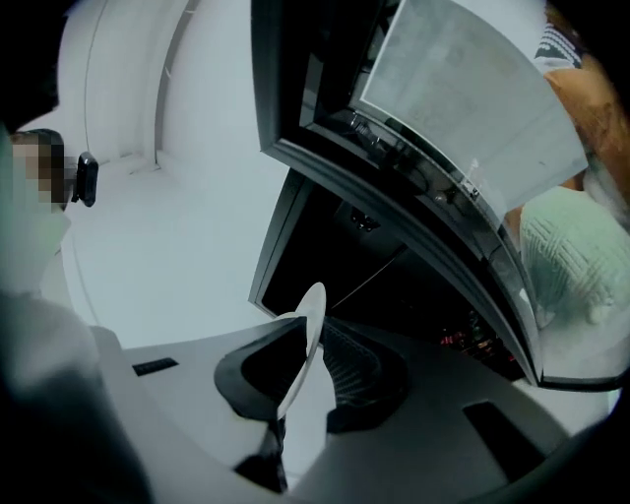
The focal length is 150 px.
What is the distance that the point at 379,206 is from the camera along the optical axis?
6.7cm

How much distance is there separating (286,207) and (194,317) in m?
0.624

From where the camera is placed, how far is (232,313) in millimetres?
541

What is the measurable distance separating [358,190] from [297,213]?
96mm

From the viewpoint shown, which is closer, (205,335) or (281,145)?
(281,145)

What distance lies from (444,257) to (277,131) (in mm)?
107

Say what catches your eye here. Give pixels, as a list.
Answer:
- door [463,88]

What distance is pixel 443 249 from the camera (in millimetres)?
62

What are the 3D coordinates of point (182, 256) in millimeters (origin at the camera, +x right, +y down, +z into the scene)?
(-646, 41, 583)

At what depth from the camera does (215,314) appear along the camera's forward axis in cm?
50.6

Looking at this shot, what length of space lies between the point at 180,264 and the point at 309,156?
2.649 ft

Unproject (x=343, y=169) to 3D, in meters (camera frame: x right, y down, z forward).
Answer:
(0.013, -0.036, 0.064)

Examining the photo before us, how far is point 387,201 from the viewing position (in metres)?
0.064

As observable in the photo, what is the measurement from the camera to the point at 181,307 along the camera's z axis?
1.486 ft

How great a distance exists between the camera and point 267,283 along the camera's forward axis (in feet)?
0.814

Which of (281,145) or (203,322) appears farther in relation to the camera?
(203,322)

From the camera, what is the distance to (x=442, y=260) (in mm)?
65

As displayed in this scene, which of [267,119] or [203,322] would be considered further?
[203,322]
